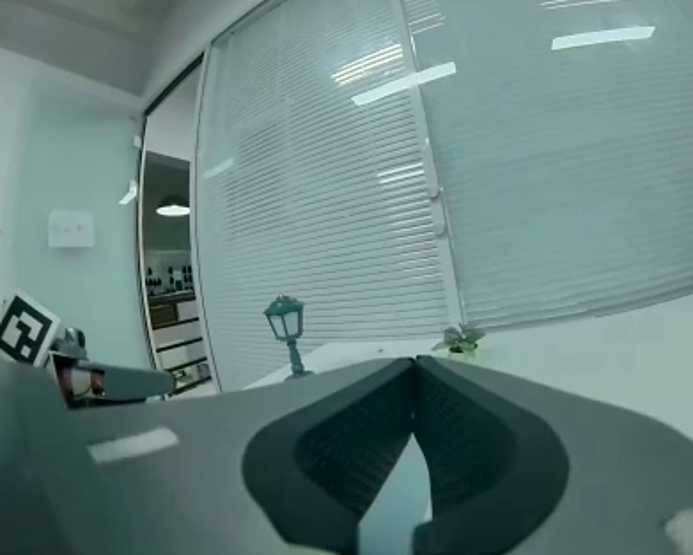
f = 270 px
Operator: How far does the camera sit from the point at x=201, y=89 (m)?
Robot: Its depth is about 1.151 metres.
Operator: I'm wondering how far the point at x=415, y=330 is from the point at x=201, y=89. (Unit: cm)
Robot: ~151.1 centimetres
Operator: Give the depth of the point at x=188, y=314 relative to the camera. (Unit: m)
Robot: Looks like 2.393 metres.
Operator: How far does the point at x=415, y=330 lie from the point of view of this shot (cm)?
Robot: Somewhere near 69.9 centimetres.
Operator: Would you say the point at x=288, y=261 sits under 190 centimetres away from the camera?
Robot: yes
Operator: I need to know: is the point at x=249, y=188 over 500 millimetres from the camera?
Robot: yes
